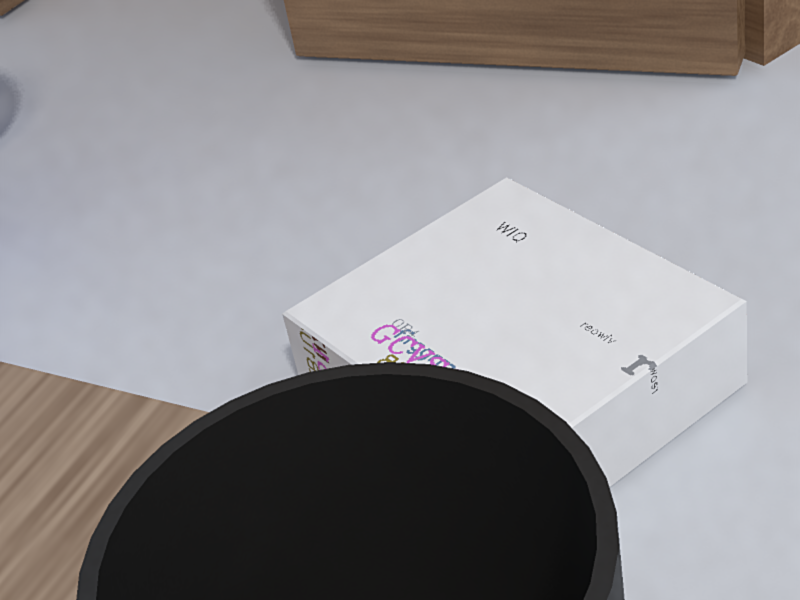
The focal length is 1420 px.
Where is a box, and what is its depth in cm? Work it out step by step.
Location: (540, 320)
Opposite edges: (366, 263), (730, 394)
Apparent size = √((730 - 366)² + (394 - 263)²) = 387 px
Actual size ≈ 9.7 cm
Distance = focal length × actual size / apparent size = 1420 × 9.7 / 387 = 35.6 cm
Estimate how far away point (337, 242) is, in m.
0.426
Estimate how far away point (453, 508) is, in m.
0.252
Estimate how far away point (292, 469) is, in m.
0.246
